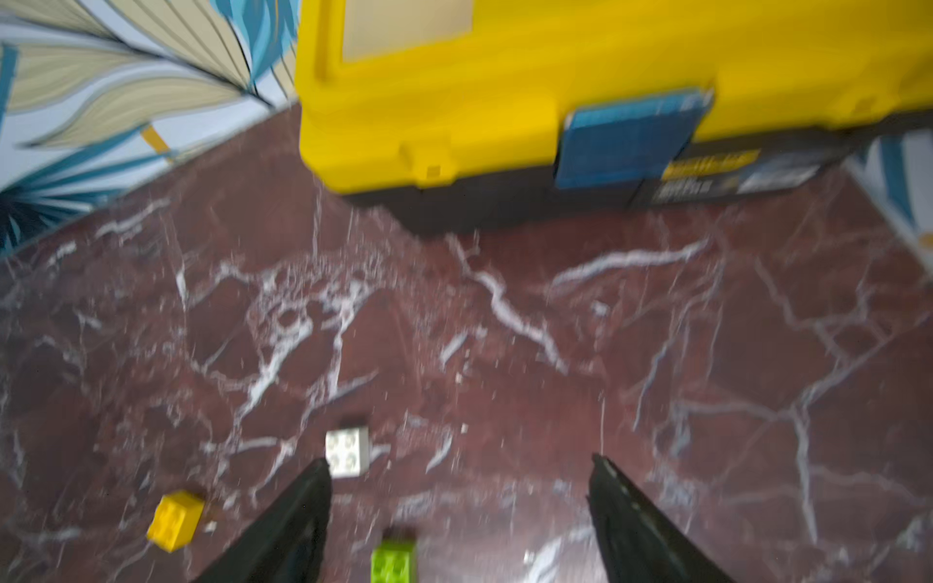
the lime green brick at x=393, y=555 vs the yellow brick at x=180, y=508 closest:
lime green brick
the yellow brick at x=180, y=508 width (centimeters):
4.0
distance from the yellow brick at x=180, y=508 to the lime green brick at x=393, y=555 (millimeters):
218
